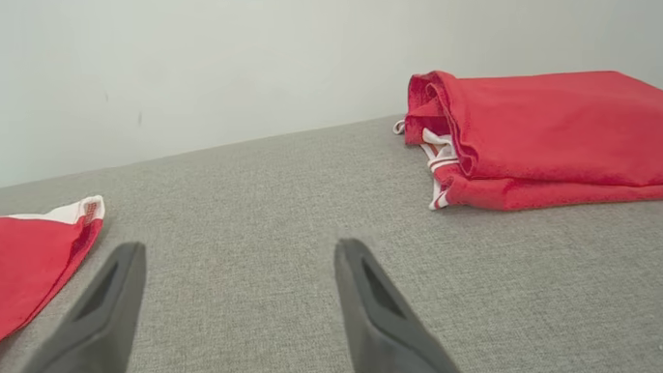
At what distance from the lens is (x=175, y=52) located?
56.9cm

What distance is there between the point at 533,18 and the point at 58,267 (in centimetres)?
60.0

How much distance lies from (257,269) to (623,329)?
0.575 feet

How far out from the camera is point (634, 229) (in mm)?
281

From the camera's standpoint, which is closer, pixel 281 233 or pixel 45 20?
pixel 281 233

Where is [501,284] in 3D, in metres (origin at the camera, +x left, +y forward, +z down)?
(-0.083, 0.246, 0.049)

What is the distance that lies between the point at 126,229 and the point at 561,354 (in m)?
0.264

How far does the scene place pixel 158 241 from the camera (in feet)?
0.970

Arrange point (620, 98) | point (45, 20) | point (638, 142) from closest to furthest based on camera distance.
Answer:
point (638, 142) < point (620, 98) < point (45, 20)

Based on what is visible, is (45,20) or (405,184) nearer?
(405,184)

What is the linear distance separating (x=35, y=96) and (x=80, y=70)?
6.9 cm

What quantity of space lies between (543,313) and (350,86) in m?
0.443

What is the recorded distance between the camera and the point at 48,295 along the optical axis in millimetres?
250

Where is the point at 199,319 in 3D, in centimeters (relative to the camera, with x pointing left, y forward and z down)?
(6.7, 23.1, 6.8)

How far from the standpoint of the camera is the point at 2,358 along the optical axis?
0.211 metres

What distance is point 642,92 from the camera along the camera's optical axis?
377mm

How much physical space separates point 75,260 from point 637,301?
0.994 feet

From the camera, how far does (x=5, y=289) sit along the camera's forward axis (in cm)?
23.9

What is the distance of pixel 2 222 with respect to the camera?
0.891 ft

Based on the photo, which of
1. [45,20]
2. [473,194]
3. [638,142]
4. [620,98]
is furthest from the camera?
[45,20]

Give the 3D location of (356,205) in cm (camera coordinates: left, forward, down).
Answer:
(-1.5, 31.7, 1.3)

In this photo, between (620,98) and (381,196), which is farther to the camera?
(620,98)

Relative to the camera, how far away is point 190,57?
1.888 feet
